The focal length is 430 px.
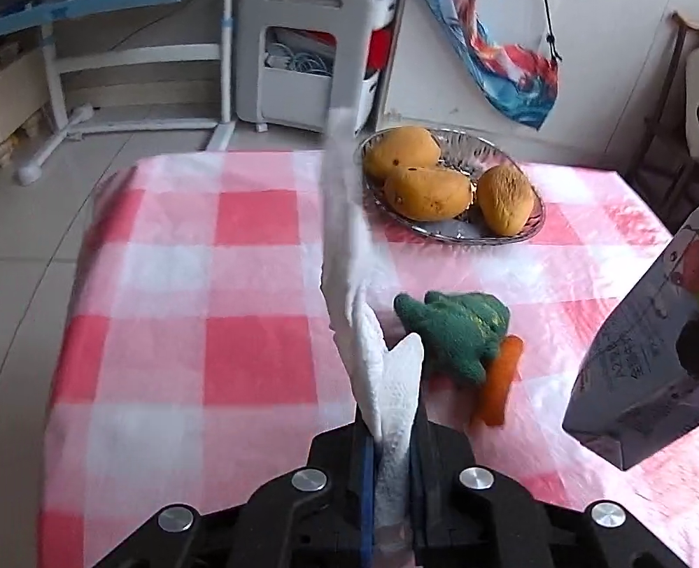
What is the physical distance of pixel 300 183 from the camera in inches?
12.55

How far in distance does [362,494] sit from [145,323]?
0.184 m

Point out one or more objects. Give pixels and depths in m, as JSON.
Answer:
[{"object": "green knitted toy", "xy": [455, 332], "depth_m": 0.212}, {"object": "pink-checked tablecloth", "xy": [189, 322], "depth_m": 0.224}, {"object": "white paper napkin", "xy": [378, 385], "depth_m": 0.101}, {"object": "fruit dish", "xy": [515, 234], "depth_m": 0.300}]

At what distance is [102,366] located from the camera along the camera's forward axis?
0.196 meters

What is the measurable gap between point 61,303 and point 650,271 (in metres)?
0.921

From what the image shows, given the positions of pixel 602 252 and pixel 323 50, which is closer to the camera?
pixel 602 252

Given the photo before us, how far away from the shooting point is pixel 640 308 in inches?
5.28

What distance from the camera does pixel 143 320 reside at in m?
0.219

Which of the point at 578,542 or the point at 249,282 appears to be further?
the point at 249,282

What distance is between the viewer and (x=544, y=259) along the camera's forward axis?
29.9 cm

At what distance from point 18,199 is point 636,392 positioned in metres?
1.334

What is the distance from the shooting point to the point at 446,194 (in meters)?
0.284

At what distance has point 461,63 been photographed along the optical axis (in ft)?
3.455

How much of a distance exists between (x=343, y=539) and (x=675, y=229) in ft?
4.758

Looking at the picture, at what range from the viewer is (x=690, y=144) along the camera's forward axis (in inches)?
37.80

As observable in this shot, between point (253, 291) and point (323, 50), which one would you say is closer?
point (253, 291)

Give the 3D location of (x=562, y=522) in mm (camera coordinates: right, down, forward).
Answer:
(41, 47, 68)

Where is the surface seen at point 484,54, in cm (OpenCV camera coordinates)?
(34.2, -60.0, 97.4)
